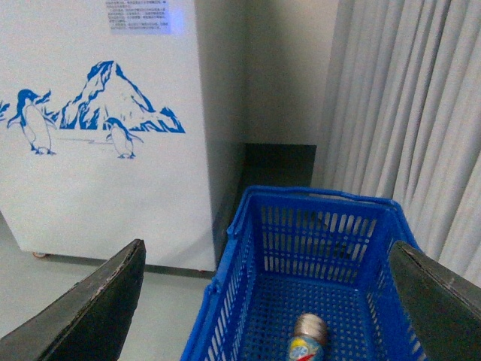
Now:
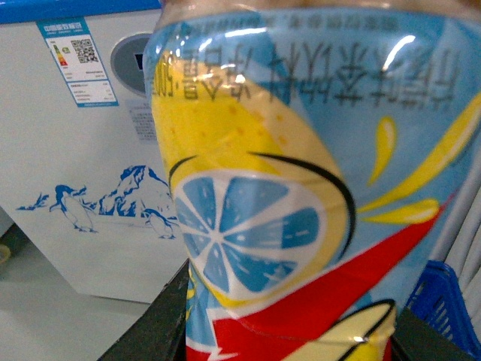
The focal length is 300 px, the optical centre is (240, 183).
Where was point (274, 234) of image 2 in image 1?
out of view
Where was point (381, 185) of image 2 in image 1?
out of view
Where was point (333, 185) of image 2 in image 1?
out of view
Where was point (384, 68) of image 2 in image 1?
out of view
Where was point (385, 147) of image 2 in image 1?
out of view
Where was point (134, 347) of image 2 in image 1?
on the gripper
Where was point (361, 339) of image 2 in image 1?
out of view
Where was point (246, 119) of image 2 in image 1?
out of view
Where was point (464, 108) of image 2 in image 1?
out of view
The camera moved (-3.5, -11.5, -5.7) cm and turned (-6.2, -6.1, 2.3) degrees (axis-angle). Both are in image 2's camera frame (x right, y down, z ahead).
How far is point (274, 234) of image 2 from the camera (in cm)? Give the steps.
Match in image 1: out of view, so can't triangulate
Depth by eye: about 6.1 cm
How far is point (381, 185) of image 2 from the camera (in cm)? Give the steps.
Match in image 1: out of view, so can't triangulate
Depth by eye: about 6.1 cm
